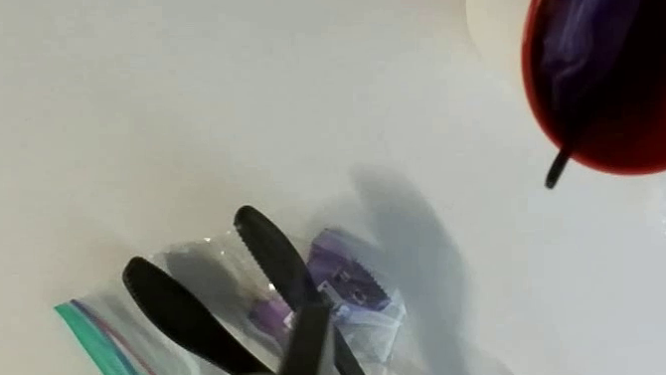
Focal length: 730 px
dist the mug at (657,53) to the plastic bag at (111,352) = 284 millimeters
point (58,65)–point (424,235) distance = 182 millimeters
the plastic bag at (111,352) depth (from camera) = 364 millimeters
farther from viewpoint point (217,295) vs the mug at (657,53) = point (217,295)
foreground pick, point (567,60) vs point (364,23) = point (567,60)
